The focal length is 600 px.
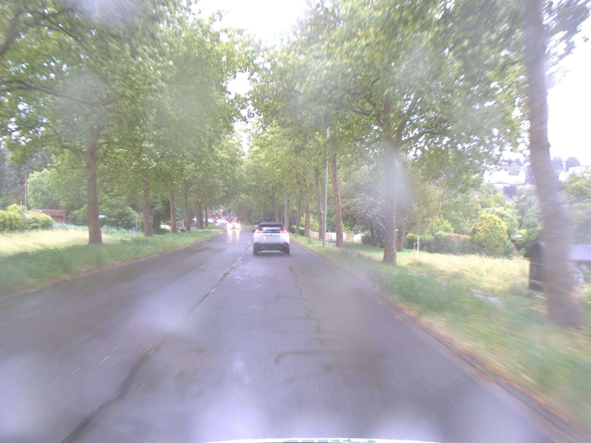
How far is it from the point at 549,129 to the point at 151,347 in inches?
272

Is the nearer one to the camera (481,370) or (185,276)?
(481,370)

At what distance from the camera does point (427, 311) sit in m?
10.0

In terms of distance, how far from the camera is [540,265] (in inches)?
970

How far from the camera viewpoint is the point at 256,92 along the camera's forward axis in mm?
29875

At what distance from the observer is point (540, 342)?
747cm

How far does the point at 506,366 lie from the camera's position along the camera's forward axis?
634 centimetres

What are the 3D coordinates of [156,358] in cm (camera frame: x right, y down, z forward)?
(-159, 148, 680)

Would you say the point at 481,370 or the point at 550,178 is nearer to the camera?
the point at 481,370

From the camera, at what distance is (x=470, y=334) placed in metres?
8.09

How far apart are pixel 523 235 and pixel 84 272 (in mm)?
50667

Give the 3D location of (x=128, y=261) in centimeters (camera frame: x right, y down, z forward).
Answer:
(-614, 140, 2195)

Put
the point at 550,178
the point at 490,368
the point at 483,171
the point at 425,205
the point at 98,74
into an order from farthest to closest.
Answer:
the point at 425,205
the point at 483,171
the point at 98,74
the point at 550,178
the point at 490,368

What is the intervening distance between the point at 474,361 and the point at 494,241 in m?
51.9

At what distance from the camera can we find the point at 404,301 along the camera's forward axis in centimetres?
1156

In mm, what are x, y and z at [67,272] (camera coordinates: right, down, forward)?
(-5989, 1276, 15698)

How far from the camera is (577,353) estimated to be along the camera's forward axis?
6.86m

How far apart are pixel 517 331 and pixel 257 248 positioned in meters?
20.4

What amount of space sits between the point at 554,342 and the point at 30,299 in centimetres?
1016

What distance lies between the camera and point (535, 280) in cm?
2516

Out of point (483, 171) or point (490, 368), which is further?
point (483, 171)

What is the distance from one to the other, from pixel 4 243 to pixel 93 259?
29.3m

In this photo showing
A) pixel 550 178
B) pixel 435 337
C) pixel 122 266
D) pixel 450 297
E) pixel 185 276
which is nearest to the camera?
pixel 435 337
